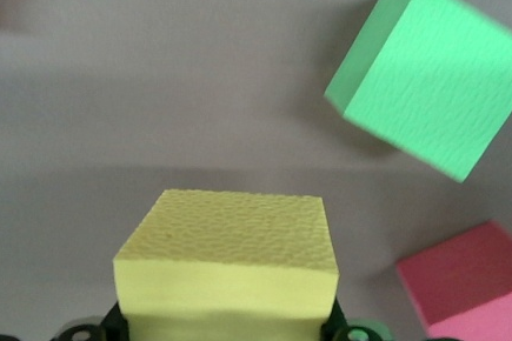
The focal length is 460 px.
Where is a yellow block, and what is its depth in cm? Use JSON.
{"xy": [226, 275], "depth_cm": 12.3}
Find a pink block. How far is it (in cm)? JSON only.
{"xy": [480, 292], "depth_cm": 21.4}
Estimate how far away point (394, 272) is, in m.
0.270
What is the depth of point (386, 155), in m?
0.253
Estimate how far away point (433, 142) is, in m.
0.188
